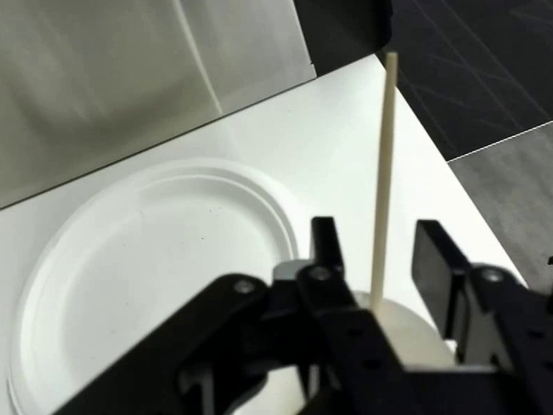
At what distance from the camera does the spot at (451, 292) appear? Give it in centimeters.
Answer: 13.4
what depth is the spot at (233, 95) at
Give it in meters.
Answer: 0.447
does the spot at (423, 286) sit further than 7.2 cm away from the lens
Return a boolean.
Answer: true
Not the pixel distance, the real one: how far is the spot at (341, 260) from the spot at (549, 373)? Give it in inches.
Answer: 2.4
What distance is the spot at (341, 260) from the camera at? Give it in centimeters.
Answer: 13.7
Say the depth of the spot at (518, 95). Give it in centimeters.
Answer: 147.3
